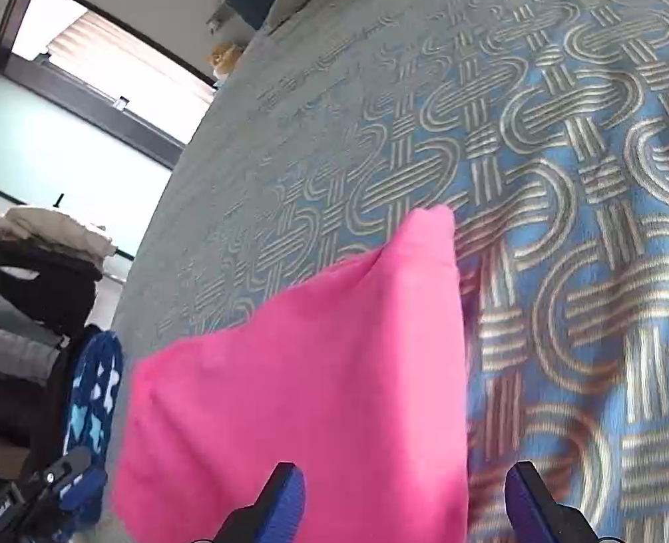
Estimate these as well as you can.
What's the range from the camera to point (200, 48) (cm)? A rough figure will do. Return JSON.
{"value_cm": 199}
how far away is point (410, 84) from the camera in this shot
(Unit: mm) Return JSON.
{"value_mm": 363}
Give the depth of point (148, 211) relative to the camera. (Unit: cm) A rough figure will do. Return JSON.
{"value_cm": 243}
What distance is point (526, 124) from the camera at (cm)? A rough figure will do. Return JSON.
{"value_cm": 23}
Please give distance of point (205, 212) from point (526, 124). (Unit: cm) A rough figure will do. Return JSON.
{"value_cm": 49}
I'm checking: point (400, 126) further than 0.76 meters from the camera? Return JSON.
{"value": false}
